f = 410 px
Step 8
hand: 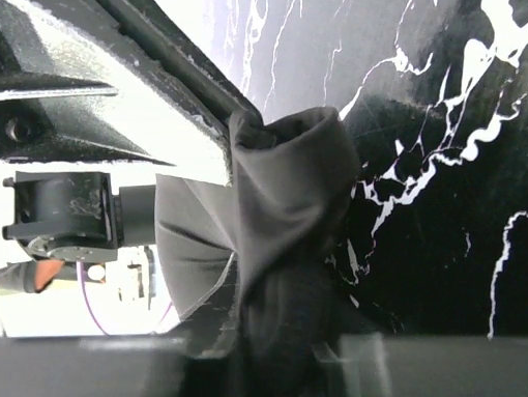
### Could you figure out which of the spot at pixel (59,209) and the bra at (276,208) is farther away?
The spot at pixel (59,209)

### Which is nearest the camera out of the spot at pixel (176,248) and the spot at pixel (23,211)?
The spot at pixel (176,248)

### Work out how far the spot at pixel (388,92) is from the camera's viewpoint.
12.7 centimeters

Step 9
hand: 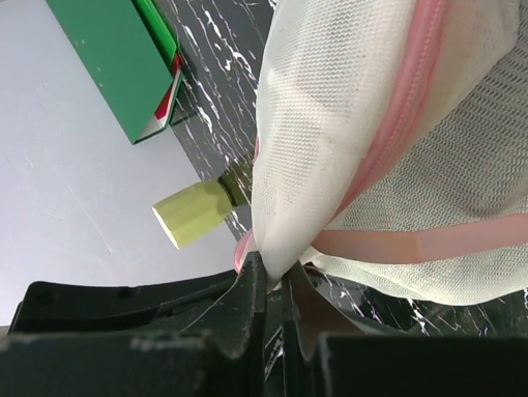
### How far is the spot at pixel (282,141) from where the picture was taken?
12.2 centimeters

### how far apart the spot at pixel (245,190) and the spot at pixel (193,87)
15.5 centimeters

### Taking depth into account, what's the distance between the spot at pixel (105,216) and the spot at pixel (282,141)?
71.7 centimeters

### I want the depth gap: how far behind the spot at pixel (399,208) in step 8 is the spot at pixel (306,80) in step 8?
5.1 centimeters

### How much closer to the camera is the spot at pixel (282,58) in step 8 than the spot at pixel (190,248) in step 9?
61.8 centimeters

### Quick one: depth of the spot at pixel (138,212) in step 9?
78.9 centimeters

